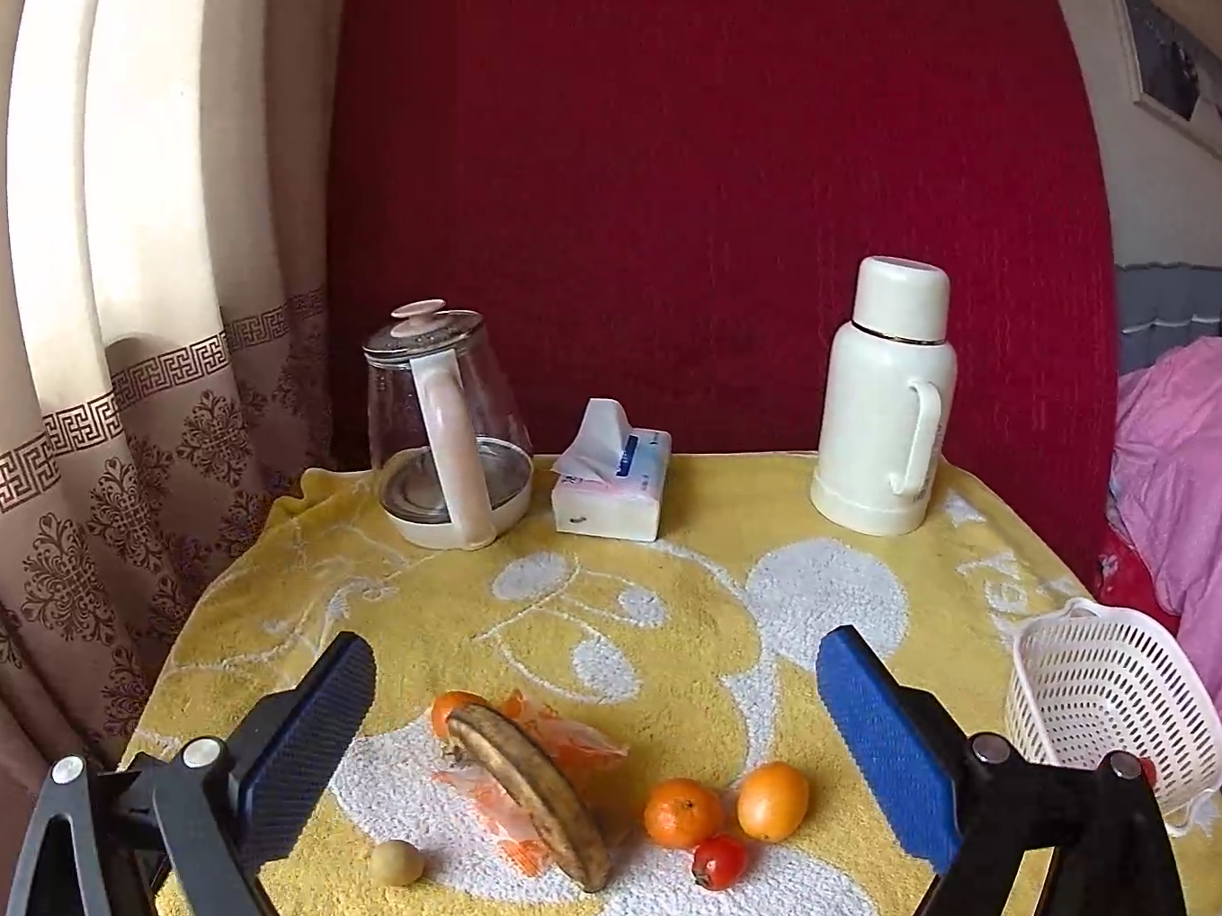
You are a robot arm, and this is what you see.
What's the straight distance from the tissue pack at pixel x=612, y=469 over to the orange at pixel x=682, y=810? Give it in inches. roughly 12.3 in
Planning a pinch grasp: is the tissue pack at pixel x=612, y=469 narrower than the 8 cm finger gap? no
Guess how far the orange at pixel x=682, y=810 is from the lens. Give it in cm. roughly 23.3 cm
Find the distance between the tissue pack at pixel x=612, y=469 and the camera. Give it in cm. roughly 49.4 cm
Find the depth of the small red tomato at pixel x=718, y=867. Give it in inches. roughly 8.3 in
